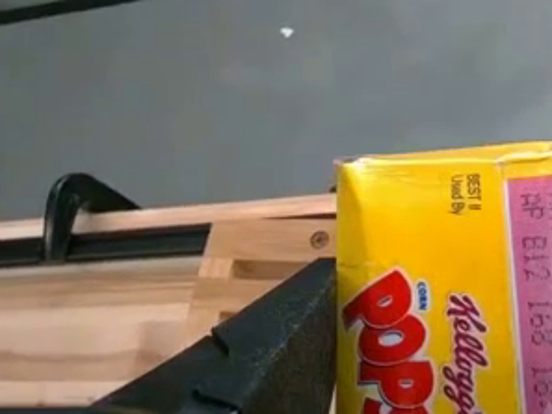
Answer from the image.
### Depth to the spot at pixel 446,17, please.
Relative to the camera, the spot at pixel 446,17 sits at a depth of 156.9 cm.

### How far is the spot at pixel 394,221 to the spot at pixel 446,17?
The Euclidean distance from the spot at pixel 394,221 to the spot at pixel 446,17 measures 162.9 cm.

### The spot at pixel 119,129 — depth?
The image puts the spot at pixel 119,129 at a depth of 188.3 cm.

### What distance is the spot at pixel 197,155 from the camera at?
The range from the camera to the spot at pixel 197,155 is 170.9 cm.

